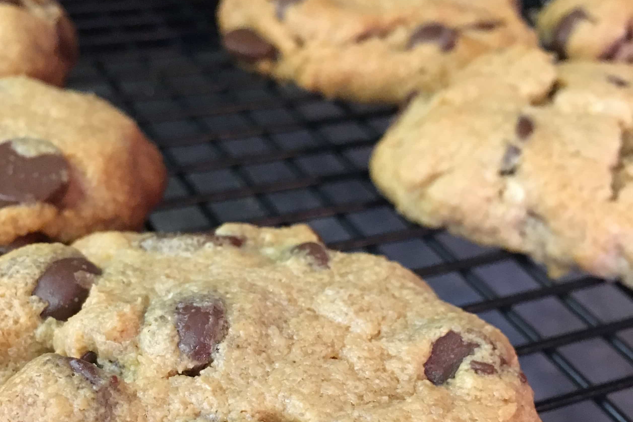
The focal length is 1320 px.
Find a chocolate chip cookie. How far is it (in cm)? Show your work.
Position in the image: (364, 27)
Edges: (220, 24), (531, 33)
Size in the image = √((531 − 220)² + (33 − 24)²) = 311 px
Actual size ≈ 6.0 cm
Distance = focal length × actual size ÷ size in the image = 1320 × 6.0 ÷ 311 = 25.5 cm
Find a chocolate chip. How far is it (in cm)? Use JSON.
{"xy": [21, 173], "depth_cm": 19.7}
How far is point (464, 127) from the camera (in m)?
0.23
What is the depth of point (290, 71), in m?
0.26
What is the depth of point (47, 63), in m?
0.23
